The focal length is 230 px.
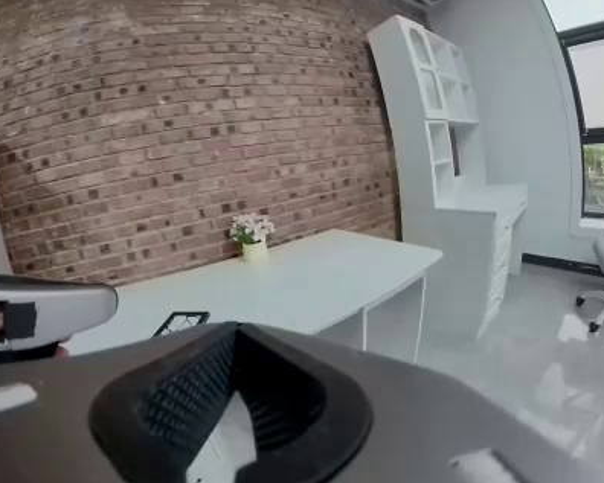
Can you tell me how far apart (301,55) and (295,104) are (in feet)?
0.98

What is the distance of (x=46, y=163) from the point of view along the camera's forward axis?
506 millimetres

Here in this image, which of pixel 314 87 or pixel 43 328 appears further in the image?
pixel 314 87

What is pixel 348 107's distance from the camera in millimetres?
1218

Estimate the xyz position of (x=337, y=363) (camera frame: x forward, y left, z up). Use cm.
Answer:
(7.8, -1.4, -4.2)

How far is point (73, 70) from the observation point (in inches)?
18.56

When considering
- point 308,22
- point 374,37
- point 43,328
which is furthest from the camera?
point 374,37

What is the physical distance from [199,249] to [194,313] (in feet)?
1.38

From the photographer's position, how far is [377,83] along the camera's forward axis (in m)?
1.32

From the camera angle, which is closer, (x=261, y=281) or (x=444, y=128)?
(x=261, y=281)

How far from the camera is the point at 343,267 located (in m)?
0.79

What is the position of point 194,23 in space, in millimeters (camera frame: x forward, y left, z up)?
(691, 430, 993)

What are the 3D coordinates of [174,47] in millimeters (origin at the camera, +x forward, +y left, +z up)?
(678, 505, 838)

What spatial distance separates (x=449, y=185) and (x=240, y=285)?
1348mm

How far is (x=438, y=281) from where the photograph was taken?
136.2 cm

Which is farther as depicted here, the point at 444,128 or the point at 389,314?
the point at 444,128

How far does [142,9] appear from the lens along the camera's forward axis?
54.8cm

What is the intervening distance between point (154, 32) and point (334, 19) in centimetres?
108.8

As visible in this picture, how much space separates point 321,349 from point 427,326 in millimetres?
1701

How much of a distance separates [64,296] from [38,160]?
1021mm

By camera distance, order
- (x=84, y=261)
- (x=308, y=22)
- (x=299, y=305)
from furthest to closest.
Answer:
(x=308, y=22) → (x=84, y=261) → (x=299, y=305)

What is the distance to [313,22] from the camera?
1008 millimetres

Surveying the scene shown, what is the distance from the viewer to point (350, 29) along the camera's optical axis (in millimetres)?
1151
